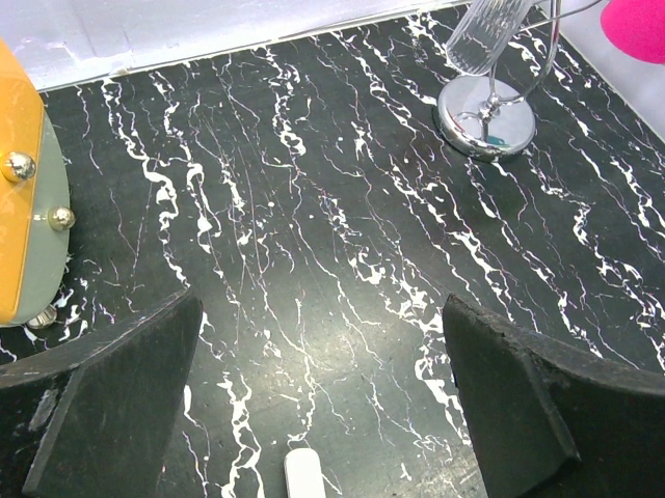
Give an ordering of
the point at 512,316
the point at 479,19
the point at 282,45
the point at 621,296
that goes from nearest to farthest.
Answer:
1. the point at 479,19
2. the point at 512,316
3. the point at 621,296
4. the point at 282,45

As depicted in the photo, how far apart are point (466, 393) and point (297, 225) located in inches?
14.23

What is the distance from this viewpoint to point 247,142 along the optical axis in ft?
1.680

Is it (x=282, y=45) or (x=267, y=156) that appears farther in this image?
(x=282, y=45)

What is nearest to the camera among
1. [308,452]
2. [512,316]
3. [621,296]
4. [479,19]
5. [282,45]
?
[308,452]

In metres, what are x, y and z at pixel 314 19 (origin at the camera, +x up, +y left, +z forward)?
(0.356, 0.017, 0.619)

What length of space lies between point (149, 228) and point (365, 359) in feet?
0.891

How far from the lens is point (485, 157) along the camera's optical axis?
54.8 cm

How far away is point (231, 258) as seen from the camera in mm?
442

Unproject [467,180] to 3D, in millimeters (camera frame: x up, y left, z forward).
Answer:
(94, -186, 533)

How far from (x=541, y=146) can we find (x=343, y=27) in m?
0.349

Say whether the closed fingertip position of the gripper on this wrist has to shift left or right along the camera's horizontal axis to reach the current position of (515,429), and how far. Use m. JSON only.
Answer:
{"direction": "right", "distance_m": 0.045}

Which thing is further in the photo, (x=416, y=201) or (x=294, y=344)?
(x=416, y=201)

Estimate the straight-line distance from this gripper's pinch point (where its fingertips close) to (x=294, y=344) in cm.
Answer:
27.5

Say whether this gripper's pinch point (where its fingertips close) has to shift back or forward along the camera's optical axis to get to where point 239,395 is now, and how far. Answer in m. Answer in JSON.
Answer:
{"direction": "forward", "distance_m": 0.236}

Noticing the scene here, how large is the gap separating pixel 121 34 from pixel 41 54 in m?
0.097

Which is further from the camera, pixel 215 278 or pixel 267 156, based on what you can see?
pixel 267 156

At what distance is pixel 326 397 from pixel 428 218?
24.4 centimetres

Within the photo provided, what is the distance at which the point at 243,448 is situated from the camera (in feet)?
1.202

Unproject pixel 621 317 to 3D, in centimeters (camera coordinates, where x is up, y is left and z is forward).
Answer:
(-7.9, -35.0, 47.5)

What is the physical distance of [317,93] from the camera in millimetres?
563

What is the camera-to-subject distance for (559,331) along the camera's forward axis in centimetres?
45.7

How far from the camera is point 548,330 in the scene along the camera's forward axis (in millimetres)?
456

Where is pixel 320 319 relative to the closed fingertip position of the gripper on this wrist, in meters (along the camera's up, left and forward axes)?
(-0.052, 0.003, 0.278)

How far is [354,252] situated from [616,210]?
0.373 metres

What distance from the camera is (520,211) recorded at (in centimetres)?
52.2

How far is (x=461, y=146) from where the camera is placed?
21.55 inches
